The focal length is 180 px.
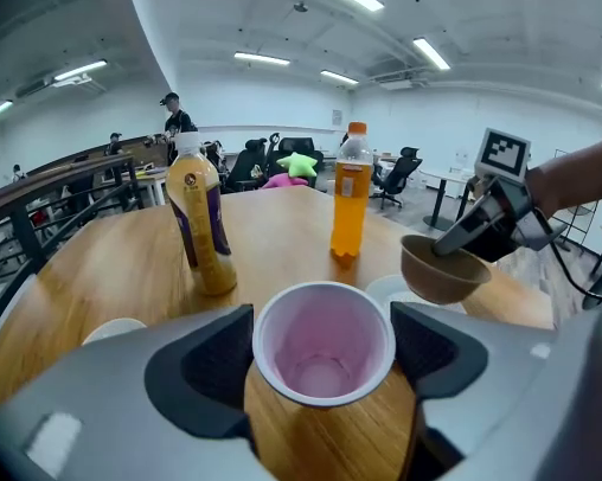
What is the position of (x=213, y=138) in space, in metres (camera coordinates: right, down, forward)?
(-2.536, -2.800, 4.349)

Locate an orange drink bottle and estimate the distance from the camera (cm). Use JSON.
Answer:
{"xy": [351, 206], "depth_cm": 29.3}

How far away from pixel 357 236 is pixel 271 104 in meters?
5.836

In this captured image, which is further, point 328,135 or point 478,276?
point 328,135

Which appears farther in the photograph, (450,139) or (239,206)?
(450,139)

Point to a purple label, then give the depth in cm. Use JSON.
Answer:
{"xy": [218, 212], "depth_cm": 22.6}

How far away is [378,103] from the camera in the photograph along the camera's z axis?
435.8cm

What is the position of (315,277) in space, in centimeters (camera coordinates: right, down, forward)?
(2.4, 6.3, 29.9)

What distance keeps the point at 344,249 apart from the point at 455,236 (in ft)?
0.651

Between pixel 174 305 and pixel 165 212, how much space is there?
1.675 feet

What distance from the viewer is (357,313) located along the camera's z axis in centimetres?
9.6

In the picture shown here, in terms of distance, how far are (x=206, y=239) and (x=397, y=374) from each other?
0.894 feet

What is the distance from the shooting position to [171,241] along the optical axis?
0.407m

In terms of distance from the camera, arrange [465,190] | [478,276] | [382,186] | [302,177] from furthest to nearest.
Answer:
[382,186]
[465,190]
[302,177]
[478,276]

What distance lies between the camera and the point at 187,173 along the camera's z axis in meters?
0.180

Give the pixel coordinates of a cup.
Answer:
(325, 344)

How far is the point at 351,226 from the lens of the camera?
0.314 meters

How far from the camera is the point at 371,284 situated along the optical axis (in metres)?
0.258

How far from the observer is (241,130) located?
4549 mm

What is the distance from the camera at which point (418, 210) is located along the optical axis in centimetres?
270.8
